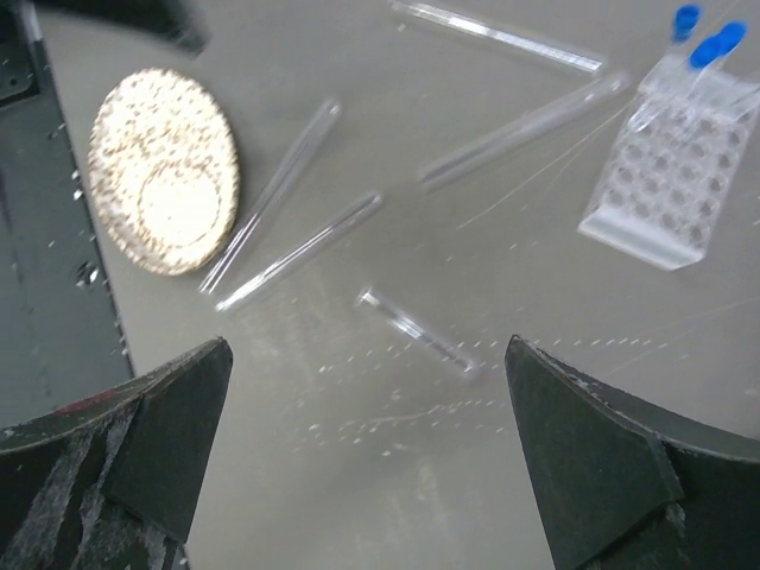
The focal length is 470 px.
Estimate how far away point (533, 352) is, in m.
0.128
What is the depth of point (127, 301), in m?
0.351
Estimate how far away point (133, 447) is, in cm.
9.0
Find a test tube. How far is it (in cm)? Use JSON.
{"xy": [576, 103], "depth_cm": 36.3}
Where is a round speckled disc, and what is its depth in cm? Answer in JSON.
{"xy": [164, 177], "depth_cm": 36.0}
